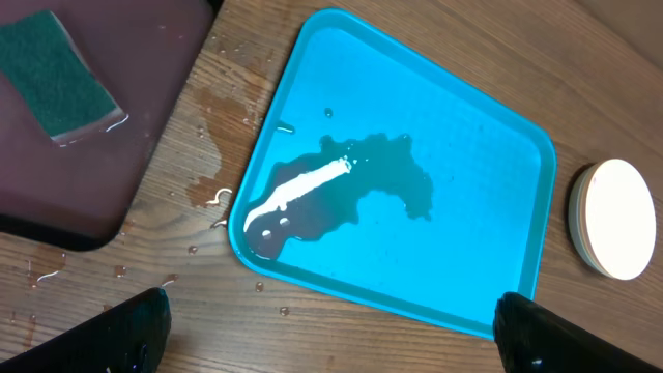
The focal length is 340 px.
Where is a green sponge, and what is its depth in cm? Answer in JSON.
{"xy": [64, 88], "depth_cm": 26.6}
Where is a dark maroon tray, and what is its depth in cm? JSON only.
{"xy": [62, 176], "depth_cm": 28.1}
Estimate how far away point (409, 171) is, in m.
0.413
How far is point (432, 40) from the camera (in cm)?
44.5
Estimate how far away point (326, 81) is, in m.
0.381
